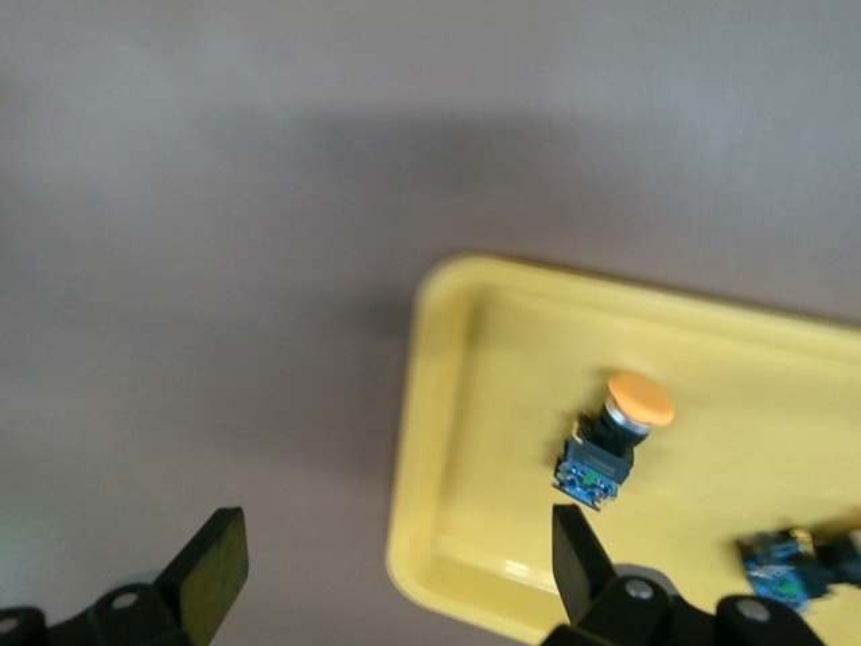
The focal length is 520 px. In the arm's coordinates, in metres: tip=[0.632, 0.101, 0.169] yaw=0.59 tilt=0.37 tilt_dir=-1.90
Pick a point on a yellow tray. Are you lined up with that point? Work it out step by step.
Yellow tray: pixel (518, 343)
Where the gripper would land: (496, 333)
Error right in the picture: about 0.014 m
Error up in the picture: about -0.006 m
Picture right, in the arm's axes = (cos(yaw), sin(yaw)) = (cos(0.59), sin(0.59)) = (0.831, 0.556)
Picture up, in the arm's axes = (-sin(yaw), cos(yaw)) = (-0.556, 0.831)
Move = error right * picture right + error up * picture up = 0.014 * (0.831, 0.556) + (-0.006) * (-0.556, 0.831) = (0.015, 0.003) m
Goal = tip + move = (0.632, 0.101) + (0.015, 0.003) = (0.647, 0.104) m
Distance to move = sqrt(0.015^2 + 0.003^2) = 0.015 m
Lined up (within 0.02 m)? 0.015 < 0.02, so yes
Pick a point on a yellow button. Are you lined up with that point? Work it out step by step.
Yellow button: pixel (641, 400)
Where the gripper would land: (496, 333)
Error right in the picture: about 0.085 m
Error up in the picture: about -0.027 m
Picture right, in the arm's axes = (cos(yaw), sin(yaw)) = (cos(0.59), sin(0.59)) = (0.831, 0.556)
Picture up, in the arm's axes = (-sin(yaw), cos(yaw)) = (-0.556, 0.831)
Move = error right * picture right + error up * picture up = 0.085 * (0.831, 0.556) + (-0.027) * (-0.556, 0.831) = (0.086, 0.025) m
Goal = tip + move = (0.632, 0.101) + (0.086, 0.025) = (0.718, 0.126) m
Distance to move = sqrt(0.086^2 + 0.025^2) = 0.090 m
Lined up (within 0.02 m)? 0.090 >= 0.02, so no
